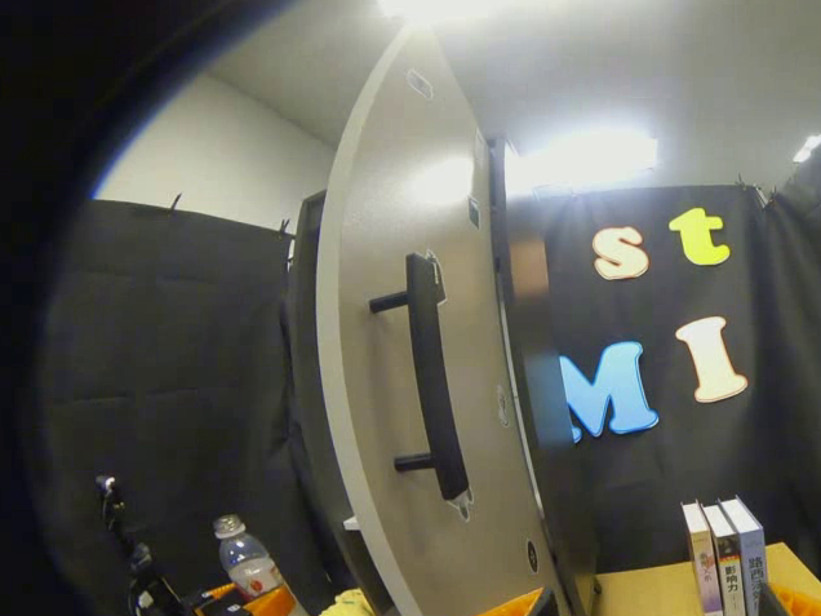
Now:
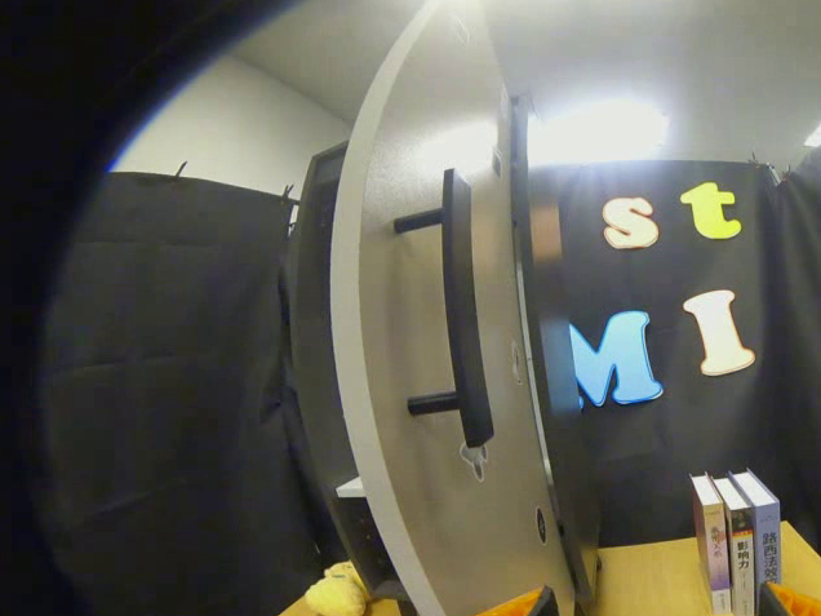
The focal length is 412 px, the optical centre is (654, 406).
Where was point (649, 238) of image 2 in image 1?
[640, 267]
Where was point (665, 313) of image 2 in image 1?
[657, 342]
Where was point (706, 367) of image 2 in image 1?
[700, 394]
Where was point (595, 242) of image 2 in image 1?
[586, 274]
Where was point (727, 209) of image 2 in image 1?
[715, 234]
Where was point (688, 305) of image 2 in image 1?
[680, 333]
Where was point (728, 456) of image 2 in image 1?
[724, 481]
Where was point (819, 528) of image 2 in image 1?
[819, 549]
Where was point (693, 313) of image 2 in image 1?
[686, 341]
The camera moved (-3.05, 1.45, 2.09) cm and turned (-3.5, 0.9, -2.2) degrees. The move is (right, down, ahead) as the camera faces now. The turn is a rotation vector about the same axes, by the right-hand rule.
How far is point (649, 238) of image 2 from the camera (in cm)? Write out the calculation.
Same point in image 1: (640, 267)
Lens distortion: too large to triangulate
Depth ≈ 114.2 cm
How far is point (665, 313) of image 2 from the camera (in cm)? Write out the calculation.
Same point in image 1: (657, 342)
Lens distortion: too large to triangulate
Depth ≈ 111.9 cm
